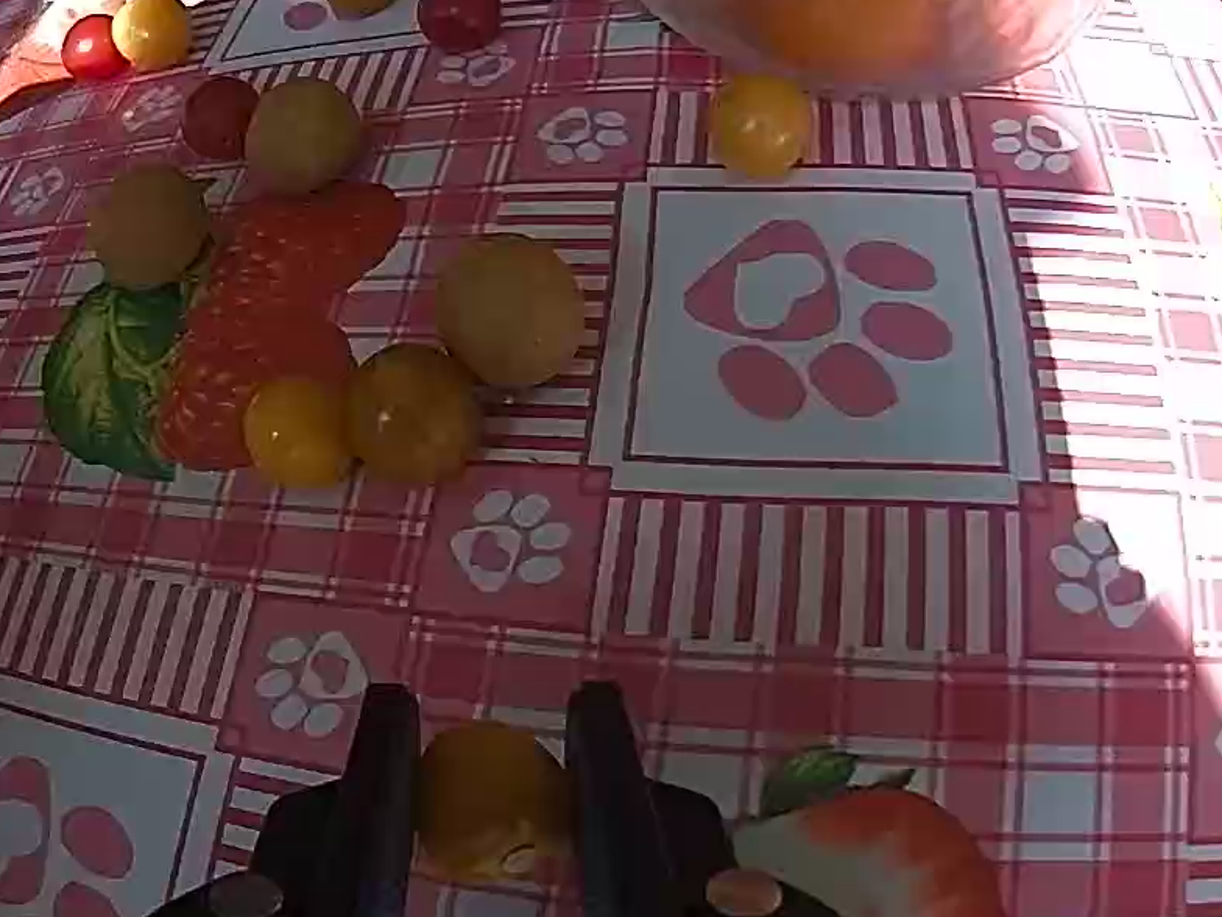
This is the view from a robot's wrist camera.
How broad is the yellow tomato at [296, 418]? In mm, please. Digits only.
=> 17
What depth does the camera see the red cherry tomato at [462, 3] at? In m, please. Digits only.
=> 0.208
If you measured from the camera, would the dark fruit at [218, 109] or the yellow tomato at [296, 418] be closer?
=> yellow tomato
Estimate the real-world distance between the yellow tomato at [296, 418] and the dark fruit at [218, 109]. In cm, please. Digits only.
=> 9.8
